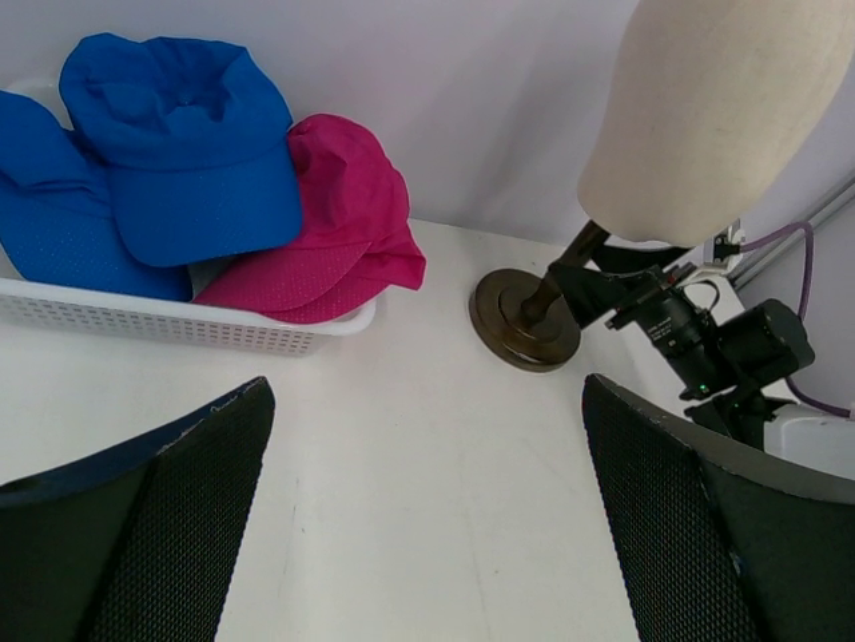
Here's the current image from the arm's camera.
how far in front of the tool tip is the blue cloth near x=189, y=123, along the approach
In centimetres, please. 33.0 cm
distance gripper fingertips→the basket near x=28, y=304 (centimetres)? 42.4 cm
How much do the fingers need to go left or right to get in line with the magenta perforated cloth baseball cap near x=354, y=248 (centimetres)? left by 6.8 cm
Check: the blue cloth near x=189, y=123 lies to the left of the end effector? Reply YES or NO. YES
